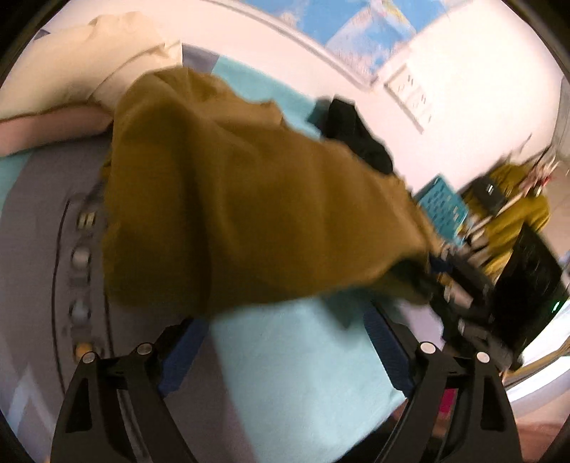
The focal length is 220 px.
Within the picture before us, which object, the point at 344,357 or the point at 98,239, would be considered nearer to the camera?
the point at 98,239

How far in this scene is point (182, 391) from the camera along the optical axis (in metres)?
0.10

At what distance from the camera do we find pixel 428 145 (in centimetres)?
53.7

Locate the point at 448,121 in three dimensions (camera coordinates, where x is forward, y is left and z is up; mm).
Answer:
(445, -490, 359)

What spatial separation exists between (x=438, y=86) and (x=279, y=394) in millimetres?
672

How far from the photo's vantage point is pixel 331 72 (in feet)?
1.11

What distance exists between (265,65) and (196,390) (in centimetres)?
47.2

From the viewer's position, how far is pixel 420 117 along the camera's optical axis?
17.41 inches

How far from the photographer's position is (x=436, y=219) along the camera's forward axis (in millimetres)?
770

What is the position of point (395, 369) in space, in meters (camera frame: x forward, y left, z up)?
(0.069, -0.045, -0.051)

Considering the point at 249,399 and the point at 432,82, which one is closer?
the point at 249,399

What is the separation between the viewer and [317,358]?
0.17 meters

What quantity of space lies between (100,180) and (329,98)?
0.45 m

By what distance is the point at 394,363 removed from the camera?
7.1 centimetres

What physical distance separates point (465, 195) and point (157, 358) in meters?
1.28

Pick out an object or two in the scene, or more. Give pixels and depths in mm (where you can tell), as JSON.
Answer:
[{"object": "large mustard-brown garment", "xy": [250, 200]}, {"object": "blue crate", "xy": [442, 203], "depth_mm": 743}]

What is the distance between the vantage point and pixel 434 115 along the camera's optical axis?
1.410ft

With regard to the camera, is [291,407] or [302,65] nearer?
[291,407]
